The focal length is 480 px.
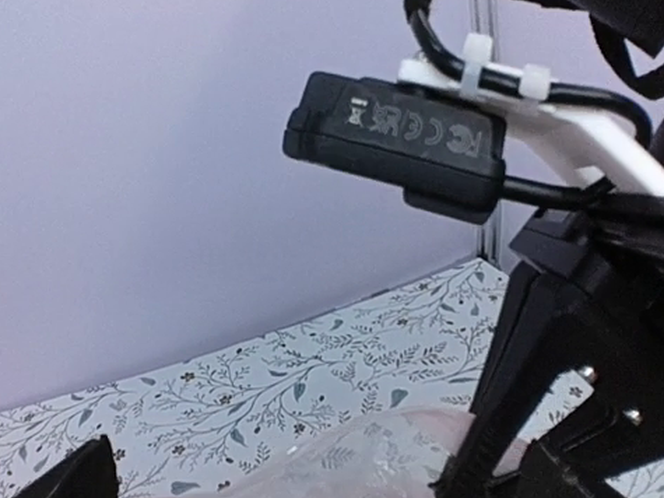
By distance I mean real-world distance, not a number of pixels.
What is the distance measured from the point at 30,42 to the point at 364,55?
414 millimetres

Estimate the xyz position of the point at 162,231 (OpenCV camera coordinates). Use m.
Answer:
(-0.209, -0.021, 0.564)

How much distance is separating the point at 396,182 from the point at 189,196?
497mm

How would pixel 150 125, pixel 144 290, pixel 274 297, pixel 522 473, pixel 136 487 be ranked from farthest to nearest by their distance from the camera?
pixel 274 297
pixel 144 290
pixel 150 125
pixel 136 487
pixel 522 473

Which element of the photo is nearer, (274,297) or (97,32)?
(97,32)

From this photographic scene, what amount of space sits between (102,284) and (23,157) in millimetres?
188

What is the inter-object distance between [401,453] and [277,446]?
0.132 metres

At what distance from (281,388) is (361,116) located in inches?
19.88

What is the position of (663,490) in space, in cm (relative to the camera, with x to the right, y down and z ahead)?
(32.1, 23.5, 34.5)

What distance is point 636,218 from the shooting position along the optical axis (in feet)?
0.308

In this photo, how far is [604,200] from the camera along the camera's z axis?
0.349 feet

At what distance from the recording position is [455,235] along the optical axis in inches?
30.43

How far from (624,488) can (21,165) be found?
2.361ft

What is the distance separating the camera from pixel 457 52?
2.141 ft

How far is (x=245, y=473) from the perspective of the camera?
45.2cm

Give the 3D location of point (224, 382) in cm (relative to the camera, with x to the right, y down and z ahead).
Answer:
(-13.5, 17.0, 57.9)

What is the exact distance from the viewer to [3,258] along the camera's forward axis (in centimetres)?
48.4

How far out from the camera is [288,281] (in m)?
0.669

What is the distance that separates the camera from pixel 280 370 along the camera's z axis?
59.3 cm

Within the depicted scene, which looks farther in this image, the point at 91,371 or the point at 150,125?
the point at 91,371

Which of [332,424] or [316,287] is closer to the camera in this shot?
[332,424]

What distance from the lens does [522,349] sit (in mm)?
112

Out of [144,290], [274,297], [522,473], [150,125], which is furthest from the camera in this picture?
[274,297]
